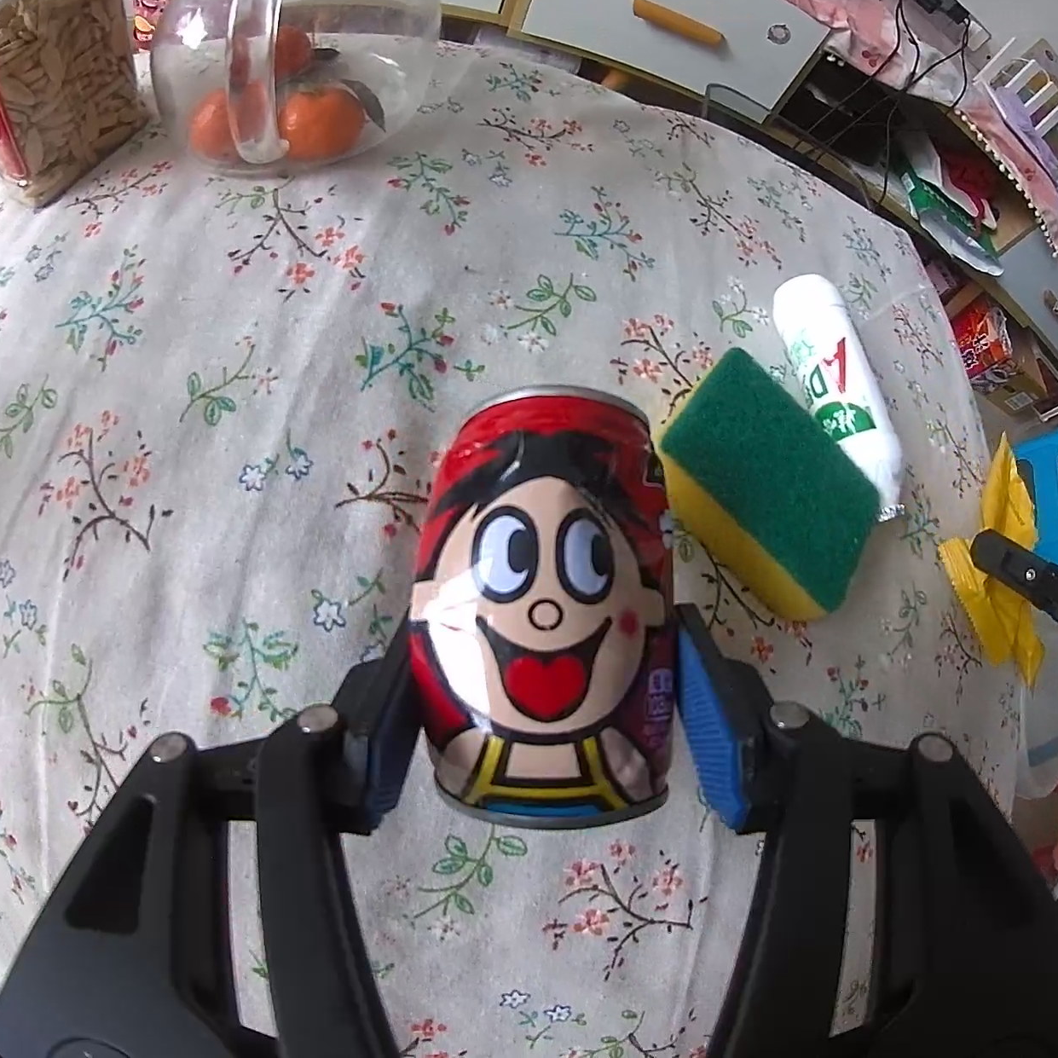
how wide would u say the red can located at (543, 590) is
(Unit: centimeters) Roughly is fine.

~5 centimeters

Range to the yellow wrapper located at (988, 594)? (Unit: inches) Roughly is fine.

~8 inches

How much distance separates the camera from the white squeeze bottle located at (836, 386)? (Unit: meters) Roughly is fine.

~0.19 meters

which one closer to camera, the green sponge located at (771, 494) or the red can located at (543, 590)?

the red can

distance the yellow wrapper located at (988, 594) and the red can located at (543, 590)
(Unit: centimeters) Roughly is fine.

~25 centimeters

